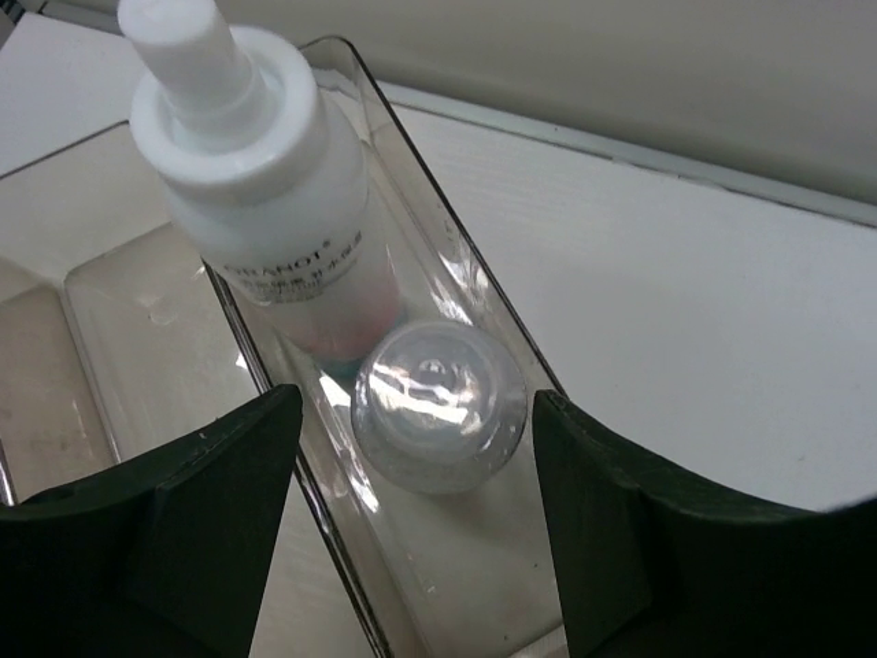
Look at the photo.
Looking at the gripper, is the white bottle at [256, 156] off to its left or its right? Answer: left
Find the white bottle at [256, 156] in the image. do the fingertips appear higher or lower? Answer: lower
